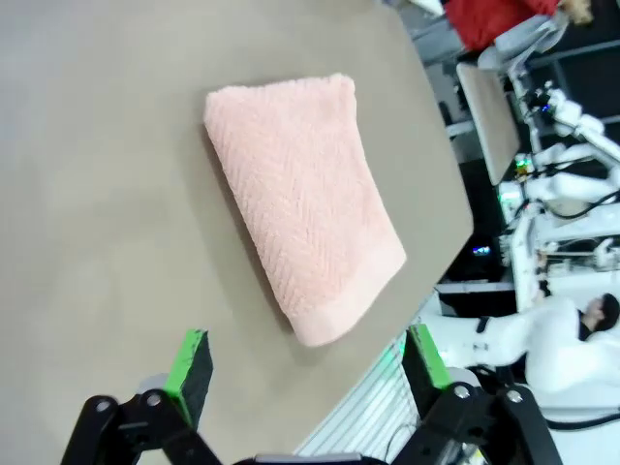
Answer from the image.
Determine whether the spot at pixel x=455, y=237 is located at a distance greater than 40cm from the camera. yes
Determine whether the towel at x=304, y=200 is located at a distance greater than 20cm from the camera. yes
Determine whether the spot at pixel x=158, y=251 is located at a distance greater than 10cm from the camera. yes
Determine whether the spot at pixel x=76, y=146 is located at a distance greater than 41cm from the camera. no
Determine whether the spot at pixel x=108, y=257 is located at a distance greater than 40cm from the camera. no
Determine whether the spot at pixel x=283, y=241 is located at a distance greater than 10cm from the camera. yes
i need the depth for the spot at pixel x=428, y=138
Tell me briefly. Estimated at 70.6cm.
